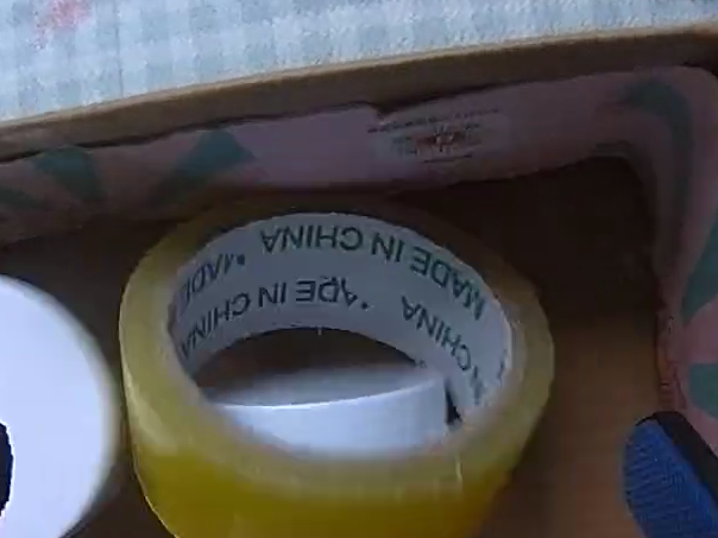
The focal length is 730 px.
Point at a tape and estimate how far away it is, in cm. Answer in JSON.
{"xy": [294, 517], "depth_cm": 13.0}
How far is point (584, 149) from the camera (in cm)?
17.5
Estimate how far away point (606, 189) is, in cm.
19.4
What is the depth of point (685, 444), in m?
0.097
